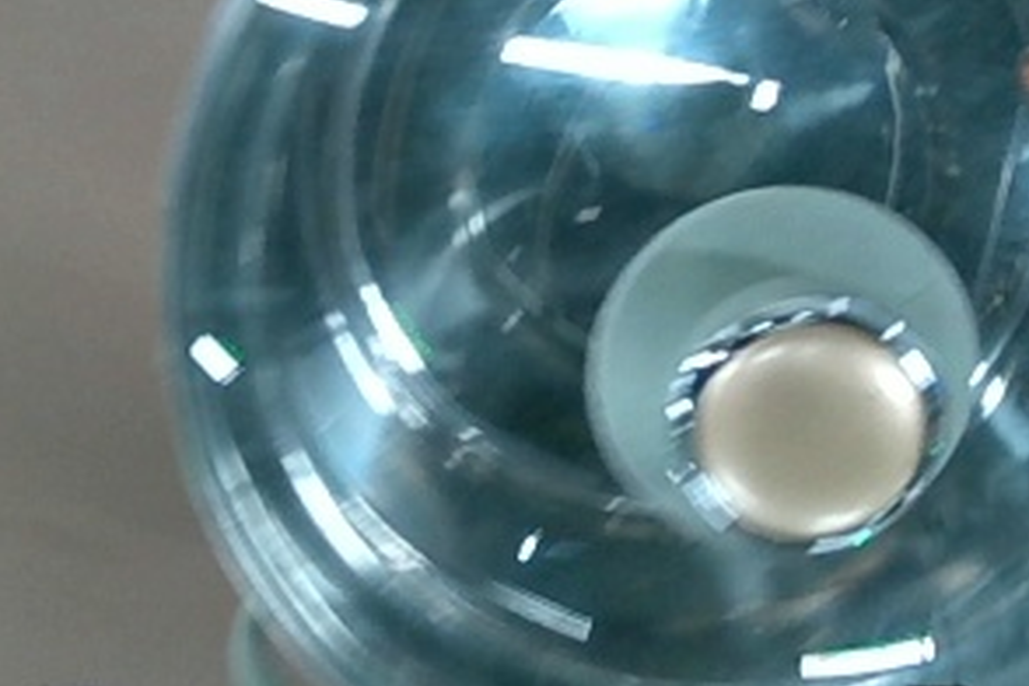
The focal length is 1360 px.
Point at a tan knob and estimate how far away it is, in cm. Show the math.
Location: (803, 432)
Edges: (720, 491), (906, 367)
Apparent size = √((906 − 720)² + (491 − 367)²) = 224 px
Actual size ≈ 3.6 cm
Depth = focal length × actual size ÷ apparent size = 1360 × 3.6 ÷ 224 = 21.9 cm
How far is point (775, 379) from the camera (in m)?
0.22
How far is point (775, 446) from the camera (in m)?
0.22
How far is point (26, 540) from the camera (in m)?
0.43
